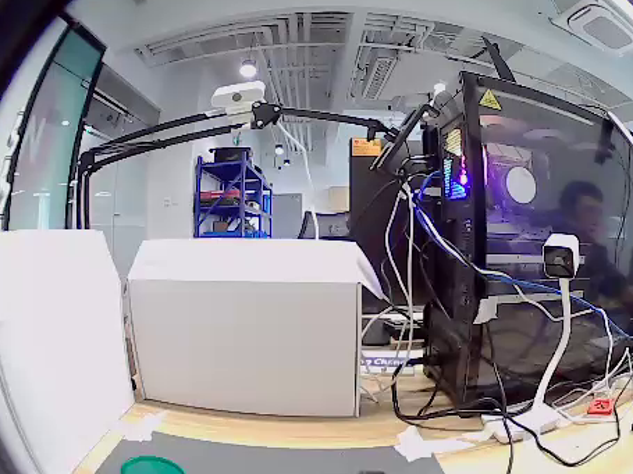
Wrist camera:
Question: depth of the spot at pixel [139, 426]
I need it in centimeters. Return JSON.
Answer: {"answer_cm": 41.7}

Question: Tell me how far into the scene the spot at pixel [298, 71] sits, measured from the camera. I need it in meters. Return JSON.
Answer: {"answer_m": 4.689}

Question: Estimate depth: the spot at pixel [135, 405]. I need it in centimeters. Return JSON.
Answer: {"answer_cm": 48.5}

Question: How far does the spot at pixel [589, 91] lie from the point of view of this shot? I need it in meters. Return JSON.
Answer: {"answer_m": 3.383}

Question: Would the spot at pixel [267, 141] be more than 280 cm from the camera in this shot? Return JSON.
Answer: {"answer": true}

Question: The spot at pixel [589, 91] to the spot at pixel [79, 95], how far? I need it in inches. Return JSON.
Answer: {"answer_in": 232.5}

